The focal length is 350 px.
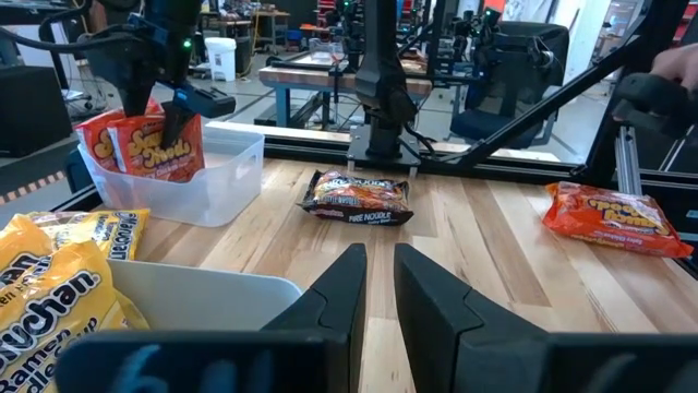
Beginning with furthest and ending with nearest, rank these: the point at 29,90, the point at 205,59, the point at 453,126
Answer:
the point at 205,59
the point at 29,90
the point at 453,126

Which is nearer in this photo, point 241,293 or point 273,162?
point 241,293

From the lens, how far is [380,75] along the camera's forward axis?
536 mm

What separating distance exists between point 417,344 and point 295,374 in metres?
0.053

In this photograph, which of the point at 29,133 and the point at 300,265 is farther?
the point at 29,133

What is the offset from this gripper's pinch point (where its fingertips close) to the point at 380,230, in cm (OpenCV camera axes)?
(2.6, 2.0, 33.8)

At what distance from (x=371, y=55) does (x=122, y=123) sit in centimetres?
35.2

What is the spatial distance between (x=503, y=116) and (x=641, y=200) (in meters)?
1.970

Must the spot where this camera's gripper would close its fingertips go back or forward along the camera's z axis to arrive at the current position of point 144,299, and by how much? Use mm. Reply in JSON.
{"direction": "forward", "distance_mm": 139}

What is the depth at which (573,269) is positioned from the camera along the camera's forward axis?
398mm

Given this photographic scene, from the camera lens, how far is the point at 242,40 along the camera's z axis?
18.236 feet

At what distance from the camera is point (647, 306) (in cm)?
34.9

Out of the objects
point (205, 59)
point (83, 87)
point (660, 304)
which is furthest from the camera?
point (205, 59)

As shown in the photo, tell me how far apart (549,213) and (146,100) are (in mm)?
525

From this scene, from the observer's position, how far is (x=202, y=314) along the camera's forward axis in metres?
0.250

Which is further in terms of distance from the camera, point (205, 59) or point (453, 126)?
point (205, 59)

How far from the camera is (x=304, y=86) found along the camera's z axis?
1616 millimetres

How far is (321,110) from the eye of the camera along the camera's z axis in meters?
2.930

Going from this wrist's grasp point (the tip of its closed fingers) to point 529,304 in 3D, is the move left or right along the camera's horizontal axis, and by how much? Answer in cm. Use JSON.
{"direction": "right", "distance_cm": 16.5}

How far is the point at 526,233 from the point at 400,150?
262mm

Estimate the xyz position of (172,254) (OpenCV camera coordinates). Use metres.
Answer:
(-0.193, 0.060, 0.380)

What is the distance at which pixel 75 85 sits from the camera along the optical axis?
3.920m

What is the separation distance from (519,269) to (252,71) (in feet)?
20.389

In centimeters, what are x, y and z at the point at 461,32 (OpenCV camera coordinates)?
(53.9, -81.5, 171.2)

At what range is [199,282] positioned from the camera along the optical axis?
240 millimetres

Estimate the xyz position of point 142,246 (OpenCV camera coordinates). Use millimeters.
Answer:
(-231, 52, 388)

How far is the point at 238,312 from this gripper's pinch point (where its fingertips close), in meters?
0.172
